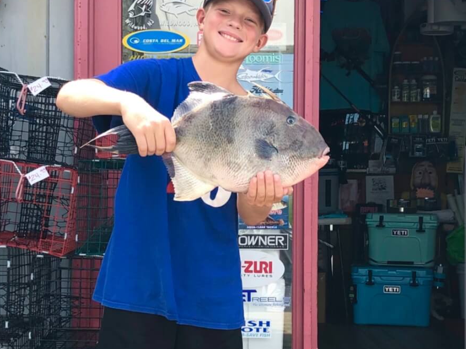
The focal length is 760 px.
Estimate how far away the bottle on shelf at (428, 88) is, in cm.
765.6
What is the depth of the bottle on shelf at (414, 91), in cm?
768.4
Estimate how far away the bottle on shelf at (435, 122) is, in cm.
761.3
